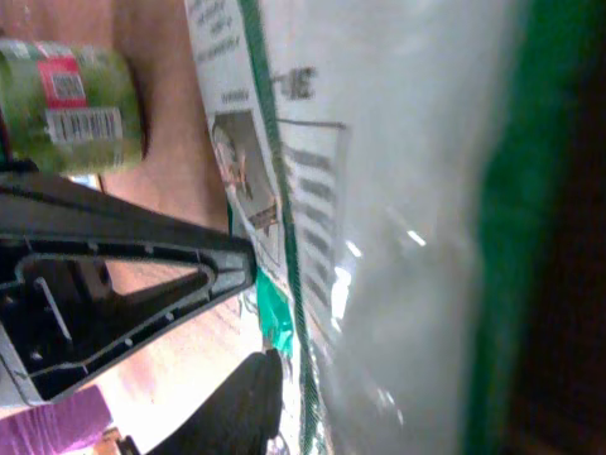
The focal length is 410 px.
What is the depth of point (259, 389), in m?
0.076
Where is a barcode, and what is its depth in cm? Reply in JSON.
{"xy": [90, 124], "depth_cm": 19.6}
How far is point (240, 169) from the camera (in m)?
0.128
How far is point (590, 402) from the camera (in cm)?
6.8
